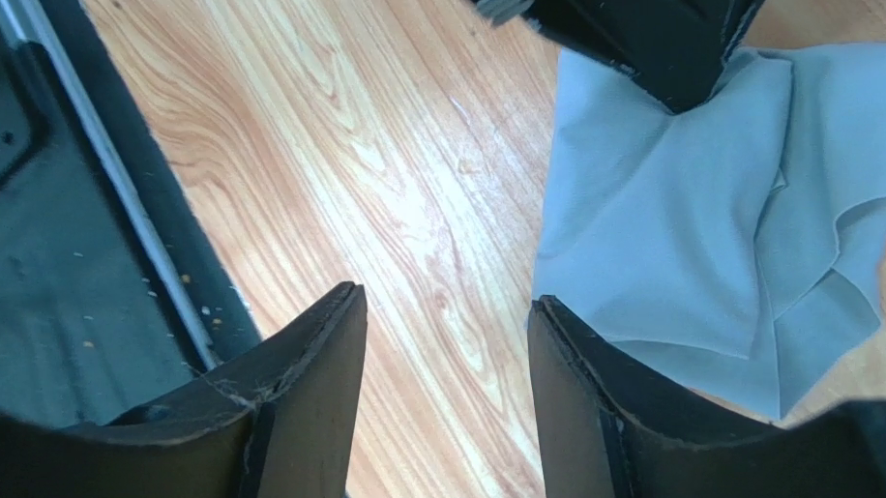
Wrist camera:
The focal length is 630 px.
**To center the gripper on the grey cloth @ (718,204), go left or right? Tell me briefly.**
Relative to my fingers, the grey cloth @ (718,204) is on my right.

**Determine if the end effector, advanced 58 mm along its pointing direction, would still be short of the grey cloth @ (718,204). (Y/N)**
N

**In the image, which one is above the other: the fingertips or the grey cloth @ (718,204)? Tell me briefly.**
In the image, the grey cloth @ (718,204) is above the fingertips.

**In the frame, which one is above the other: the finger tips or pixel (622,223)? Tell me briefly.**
In the frame, pixel (622,223) is above the finger tips.

